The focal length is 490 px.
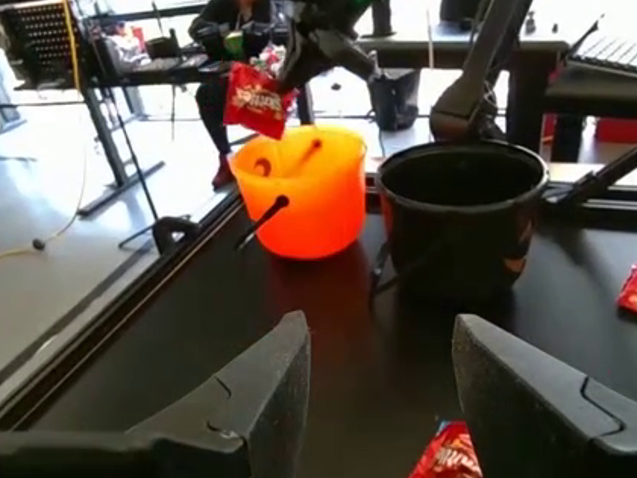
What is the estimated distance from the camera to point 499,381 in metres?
0.08

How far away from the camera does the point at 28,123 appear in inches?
174.06

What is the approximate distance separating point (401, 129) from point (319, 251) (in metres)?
2.56

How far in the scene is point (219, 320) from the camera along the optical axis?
1.887 feet

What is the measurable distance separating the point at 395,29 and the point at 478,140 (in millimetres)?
652

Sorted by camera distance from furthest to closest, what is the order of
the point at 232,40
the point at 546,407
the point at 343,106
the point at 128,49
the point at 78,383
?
the point at 343,106 → the point at 128,49 → the point at 232,40 → the point at 78,383 → the point at 546,407

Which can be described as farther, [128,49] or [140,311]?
[128,49]

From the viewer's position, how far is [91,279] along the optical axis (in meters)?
2.32

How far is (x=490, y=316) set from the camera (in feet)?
1.70

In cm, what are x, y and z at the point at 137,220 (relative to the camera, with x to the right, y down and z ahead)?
(-101.4, -10.1, 276.2)

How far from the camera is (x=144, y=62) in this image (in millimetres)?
2347

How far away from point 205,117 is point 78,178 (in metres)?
1.18

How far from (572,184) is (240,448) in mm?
732

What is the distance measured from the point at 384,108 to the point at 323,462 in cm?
281.3

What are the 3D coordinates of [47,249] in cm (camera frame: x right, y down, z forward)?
(-144.9, 5.7, 263.1)

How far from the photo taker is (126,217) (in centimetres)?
281.5

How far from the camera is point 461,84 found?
2.085 ft

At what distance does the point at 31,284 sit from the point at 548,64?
2382mm

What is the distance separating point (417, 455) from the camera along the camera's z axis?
0.39m

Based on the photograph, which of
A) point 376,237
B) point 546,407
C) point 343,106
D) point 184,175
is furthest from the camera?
point 184,175

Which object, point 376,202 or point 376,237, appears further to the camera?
point 376,202

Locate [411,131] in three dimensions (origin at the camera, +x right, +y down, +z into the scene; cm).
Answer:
(57.3, -66.0, 303.2)

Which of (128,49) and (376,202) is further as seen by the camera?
(128,49)
